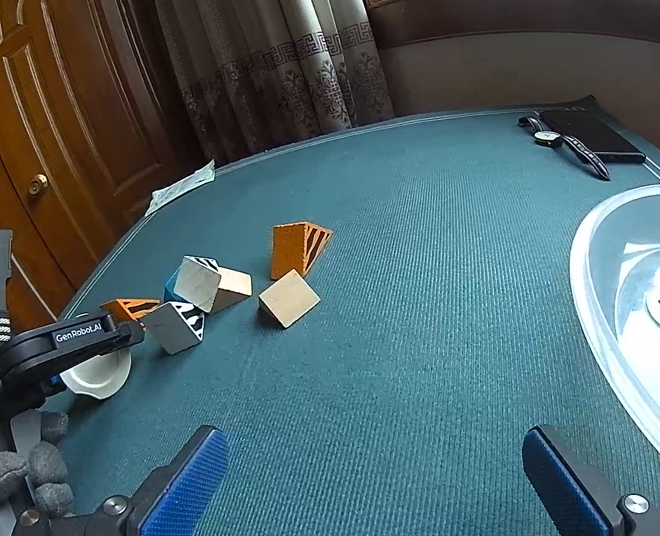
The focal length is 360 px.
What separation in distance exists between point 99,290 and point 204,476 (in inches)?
16.89

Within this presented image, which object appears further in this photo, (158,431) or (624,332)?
(158,431)

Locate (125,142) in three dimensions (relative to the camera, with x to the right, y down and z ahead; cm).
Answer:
(-66.9, -42.7, 98.6)

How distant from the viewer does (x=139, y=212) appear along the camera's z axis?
1.076 metres

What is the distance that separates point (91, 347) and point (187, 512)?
143 millimetres

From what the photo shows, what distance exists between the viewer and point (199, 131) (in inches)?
38.19

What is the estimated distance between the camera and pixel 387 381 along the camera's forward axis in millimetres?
166

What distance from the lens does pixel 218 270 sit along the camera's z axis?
0.897ft

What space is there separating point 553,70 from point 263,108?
679mm

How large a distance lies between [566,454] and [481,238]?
178 mm

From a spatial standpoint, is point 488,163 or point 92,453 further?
point 488,163

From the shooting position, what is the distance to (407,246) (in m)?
0.248

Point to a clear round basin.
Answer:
(598, 275)

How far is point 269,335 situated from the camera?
22.2cm

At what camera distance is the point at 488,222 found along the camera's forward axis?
24.1cm

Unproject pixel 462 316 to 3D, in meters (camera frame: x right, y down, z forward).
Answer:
(0.070, 0.025, 0.181)

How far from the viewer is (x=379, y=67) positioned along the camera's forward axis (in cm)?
69.1

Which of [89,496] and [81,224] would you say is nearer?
[89,496]
